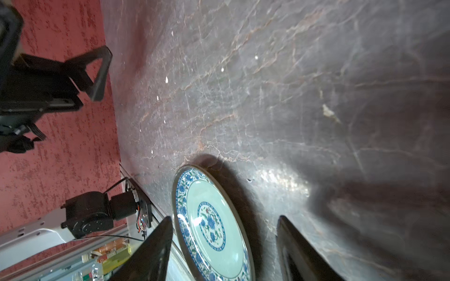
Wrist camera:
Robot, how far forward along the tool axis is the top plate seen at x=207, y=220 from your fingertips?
6.9 cm

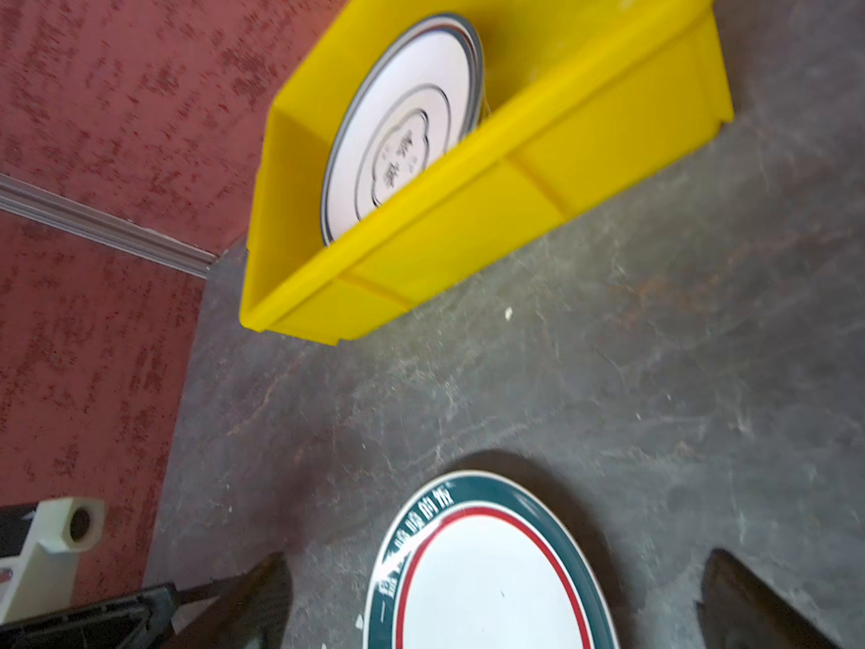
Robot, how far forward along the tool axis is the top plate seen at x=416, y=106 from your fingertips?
32.6 cm

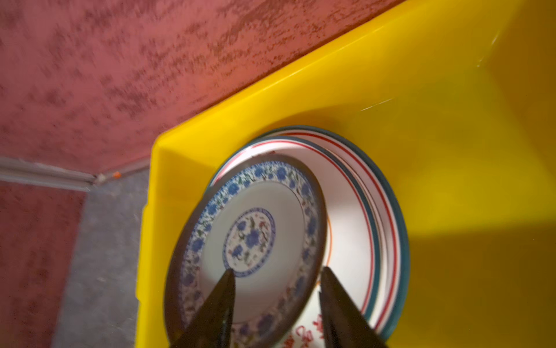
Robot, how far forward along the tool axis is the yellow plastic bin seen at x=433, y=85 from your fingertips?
15.0 cm

